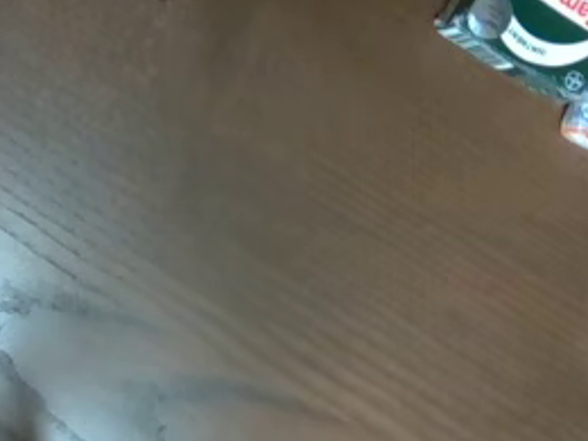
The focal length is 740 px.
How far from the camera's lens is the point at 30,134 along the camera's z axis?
0.303 meters

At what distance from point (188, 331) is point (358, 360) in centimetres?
8.2

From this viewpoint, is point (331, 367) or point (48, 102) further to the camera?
point (331, 367)

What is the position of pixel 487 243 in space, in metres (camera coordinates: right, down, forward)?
(0.086, 0.011, 0.356)

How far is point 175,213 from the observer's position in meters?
0.323

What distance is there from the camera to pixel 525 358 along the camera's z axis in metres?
0.371

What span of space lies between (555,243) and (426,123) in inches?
3.33

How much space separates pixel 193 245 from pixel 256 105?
67 mm

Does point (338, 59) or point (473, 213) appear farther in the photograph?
point (473, 213)

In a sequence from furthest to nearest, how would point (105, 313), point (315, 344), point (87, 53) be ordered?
point (315, 344), point (105, 313), point (87, 53)

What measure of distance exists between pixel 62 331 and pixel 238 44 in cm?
14.9

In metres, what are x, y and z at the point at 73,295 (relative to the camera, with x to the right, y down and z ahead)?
(-0.100, 0.034, 0.320)

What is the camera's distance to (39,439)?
329 millimetres

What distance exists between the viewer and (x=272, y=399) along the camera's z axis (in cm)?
34.9

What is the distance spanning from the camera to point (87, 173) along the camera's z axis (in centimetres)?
31.2

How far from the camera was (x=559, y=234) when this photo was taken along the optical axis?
36.2 centimetres

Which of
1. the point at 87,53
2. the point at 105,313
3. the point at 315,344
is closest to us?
the point at 87,53

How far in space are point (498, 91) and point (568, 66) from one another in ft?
0.100

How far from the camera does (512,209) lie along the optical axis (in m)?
0.355

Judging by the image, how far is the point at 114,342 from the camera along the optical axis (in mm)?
328

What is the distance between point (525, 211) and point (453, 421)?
106 mm

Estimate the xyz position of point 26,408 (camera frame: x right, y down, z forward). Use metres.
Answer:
(-0.125, 0.088, 0.325)

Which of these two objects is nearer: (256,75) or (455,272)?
(256,75)
